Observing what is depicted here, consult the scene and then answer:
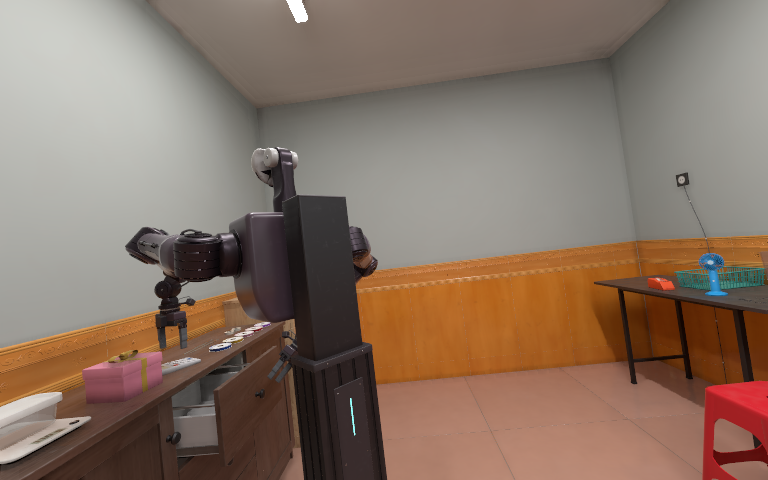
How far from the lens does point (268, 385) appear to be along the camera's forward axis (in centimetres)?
130.2

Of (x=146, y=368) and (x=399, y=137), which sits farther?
(x=399, y=137)

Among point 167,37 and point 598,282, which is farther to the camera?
point 598,282

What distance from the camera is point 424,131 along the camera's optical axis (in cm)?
281.2

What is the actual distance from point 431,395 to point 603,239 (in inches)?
76.76

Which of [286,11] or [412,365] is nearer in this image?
[286,11]

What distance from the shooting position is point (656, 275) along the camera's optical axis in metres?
2.433

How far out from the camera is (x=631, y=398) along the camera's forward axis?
2068 millimetres

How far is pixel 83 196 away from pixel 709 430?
2.589 m

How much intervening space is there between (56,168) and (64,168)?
0.028m

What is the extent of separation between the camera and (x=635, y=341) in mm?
2641

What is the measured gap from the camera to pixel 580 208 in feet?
8.894

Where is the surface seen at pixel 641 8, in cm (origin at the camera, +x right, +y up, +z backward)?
(177.0, 159.2, -216.4)

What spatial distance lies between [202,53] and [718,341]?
153.32 inches

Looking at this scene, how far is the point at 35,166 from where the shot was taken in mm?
1052

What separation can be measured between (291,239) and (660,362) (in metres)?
3.201

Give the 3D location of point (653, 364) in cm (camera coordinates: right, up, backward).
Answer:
(216.0, -99.8, -252.2)

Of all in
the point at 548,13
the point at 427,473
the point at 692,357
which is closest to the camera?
the point at 427,473

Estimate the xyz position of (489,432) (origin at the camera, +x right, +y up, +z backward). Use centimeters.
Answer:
(63.1, -115.0, -188.1)

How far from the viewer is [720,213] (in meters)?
1.952

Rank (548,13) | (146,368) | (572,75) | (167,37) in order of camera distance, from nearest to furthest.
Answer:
(146,368) < (167,37) < (548,13) < (572,75)

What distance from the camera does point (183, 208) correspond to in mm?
1756

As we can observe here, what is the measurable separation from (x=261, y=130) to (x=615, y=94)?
10.309ft
